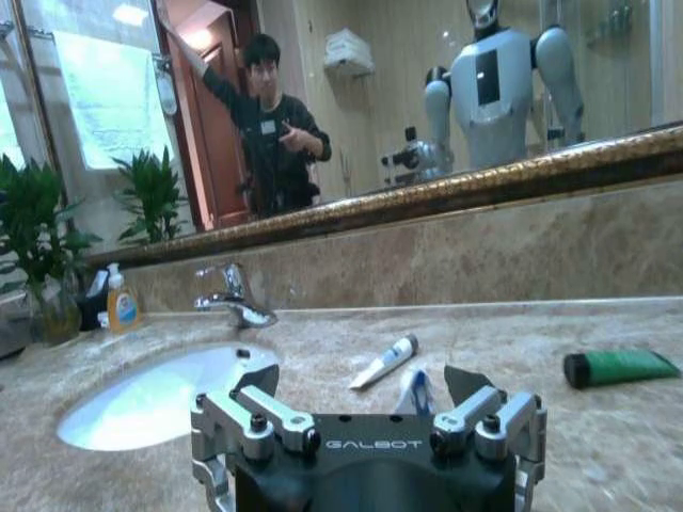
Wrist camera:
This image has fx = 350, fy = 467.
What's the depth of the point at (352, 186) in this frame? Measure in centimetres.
250.1 centimetres
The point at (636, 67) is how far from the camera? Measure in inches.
93.0 inches
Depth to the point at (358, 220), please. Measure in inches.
28.2 inches
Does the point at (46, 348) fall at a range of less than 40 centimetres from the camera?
nope
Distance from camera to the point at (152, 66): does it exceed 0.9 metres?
yep
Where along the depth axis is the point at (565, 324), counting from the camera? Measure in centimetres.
48.7 centimetres
